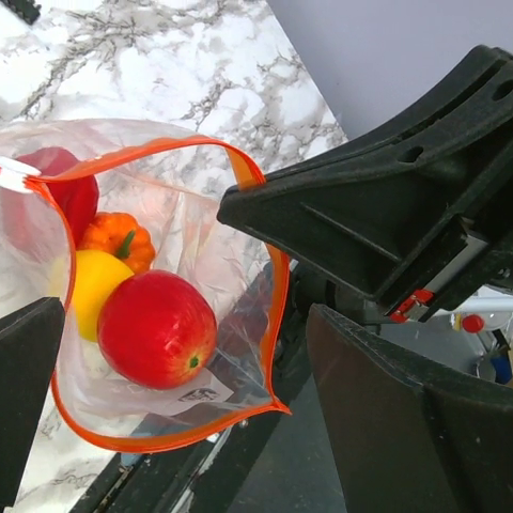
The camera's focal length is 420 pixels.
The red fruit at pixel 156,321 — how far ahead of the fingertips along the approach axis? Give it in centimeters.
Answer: 5.7 centimeters in the pointing direction.
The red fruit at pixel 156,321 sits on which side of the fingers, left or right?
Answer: The red fruit at pixel 156,321? left.
